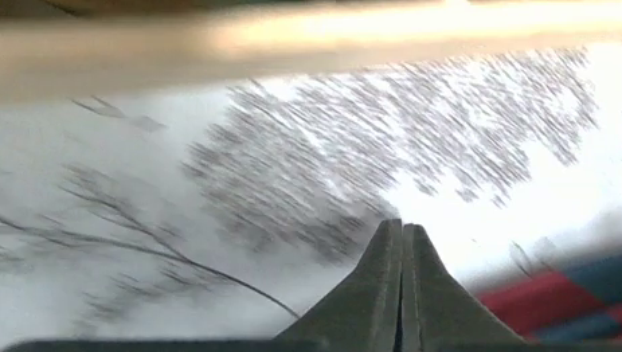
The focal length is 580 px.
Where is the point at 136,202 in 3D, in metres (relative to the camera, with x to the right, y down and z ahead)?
(-0.038, 0.006, 0.137)

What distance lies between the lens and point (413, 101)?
0.153 m

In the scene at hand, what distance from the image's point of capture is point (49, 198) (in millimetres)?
133

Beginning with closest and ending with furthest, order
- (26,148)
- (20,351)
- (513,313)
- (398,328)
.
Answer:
1. (20,351)
2. (398,328)
3. (26,148)
4. (513,313)

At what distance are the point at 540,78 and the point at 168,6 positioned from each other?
119 millimetres

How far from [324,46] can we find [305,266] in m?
0.066

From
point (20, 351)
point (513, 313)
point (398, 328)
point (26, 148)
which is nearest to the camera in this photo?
point (20, 351)

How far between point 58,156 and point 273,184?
0.151 ft

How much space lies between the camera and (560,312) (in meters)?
0.162

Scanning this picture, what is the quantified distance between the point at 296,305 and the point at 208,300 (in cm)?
2.1

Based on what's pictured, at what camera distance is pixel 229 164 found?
5.58 inches

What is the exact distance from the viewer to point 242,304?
0.143m

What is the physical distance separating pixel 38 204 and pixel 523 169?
0.400 feet

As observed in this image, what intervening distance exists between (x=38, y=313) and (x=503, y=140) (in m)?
0.121

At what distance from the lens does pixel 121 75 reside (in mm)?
133

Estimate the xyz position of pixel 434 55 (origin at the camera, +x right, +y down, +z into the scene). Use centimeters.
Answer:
(3.4, -3.3, 15.3)

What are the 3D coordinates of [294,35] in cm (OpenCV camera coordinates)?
(-0.2, -2.3, 9.5)

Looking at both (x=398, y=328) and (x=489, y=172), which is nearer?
(x=398, y=328)

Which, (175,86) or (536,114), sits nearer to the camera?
(175,86)

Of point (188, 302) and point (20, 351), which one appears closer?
point (20, 351)

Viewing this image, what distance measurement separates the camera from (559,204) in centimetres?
16.5

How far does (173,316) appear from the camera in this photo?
0.459 feet

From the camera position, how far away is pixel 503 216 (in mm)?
161
